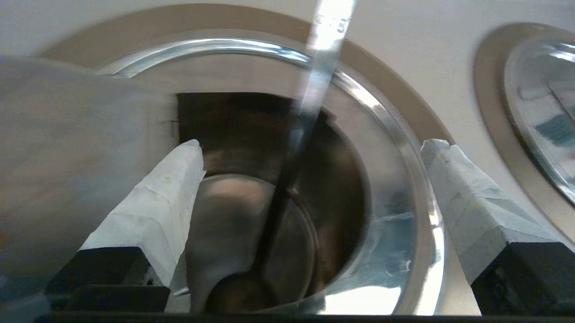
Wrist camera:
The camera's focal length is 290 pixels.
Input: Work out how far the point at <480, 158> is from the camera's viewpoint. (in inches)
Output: Somewhere near 10.2in.
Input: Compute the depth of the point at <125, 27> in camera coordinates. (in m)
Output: It's about 0.211m away.
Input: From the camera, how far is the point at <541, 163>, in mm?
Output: Roughly 258mm.
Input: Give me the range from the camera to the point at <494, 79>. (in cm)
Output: That's 29.2cm.
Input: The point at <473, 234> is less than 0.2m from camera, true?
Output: Yes
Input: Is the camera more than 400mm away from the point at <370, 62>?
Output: No
